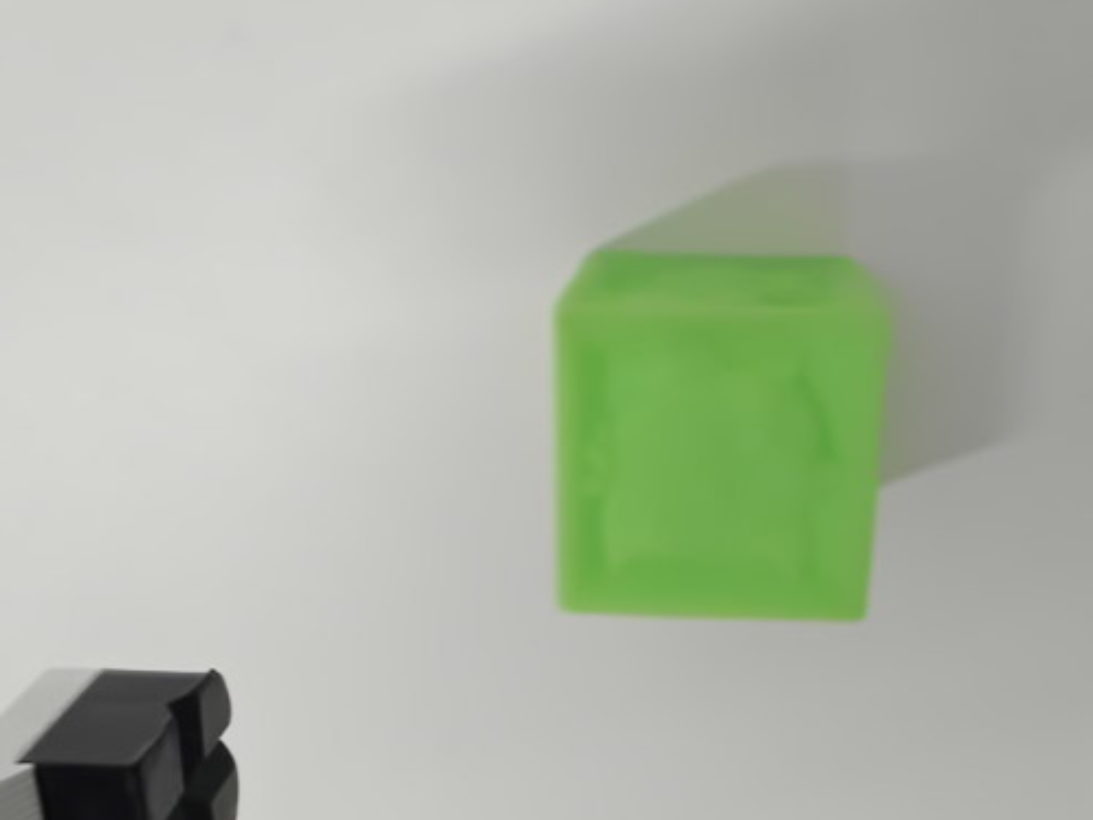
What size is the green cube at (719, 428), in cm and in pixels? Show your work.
Actual span ≈ 6.8 cm
Edges: (714, 616), (725, 258)
Apparent span = √((725 - 714)² + (616 - 258)²) = 358 px
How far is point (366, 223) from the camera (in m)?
0.221
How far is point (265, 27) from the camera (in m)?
0.211
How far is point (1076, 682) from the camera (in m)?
0.249
